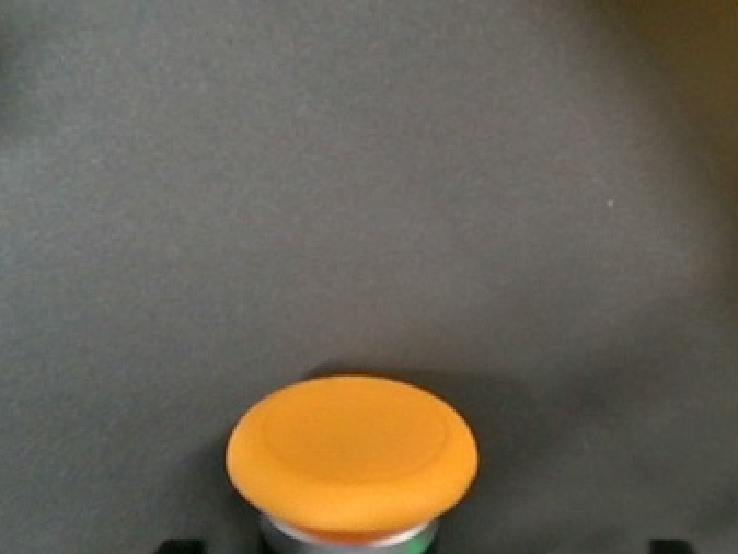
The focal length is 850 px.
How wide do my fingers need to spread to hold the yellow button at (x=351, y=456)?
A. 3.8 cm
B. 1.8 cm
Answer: A
